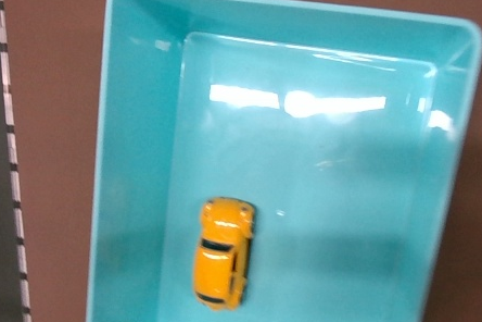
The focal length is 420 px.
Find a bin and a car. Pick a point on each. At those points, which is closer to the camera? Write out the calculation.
Bin: pixel (290, 10), depth ~ 26.7 cm
Car: pixel (224, 252), depth ~ 36.3 cm
Depths: 26.7 < 36.3
Closer to the camera: bin
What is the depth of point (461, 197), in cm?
35.6
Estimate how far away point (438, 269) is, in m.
0.37
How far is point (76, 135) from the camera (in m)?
0.41
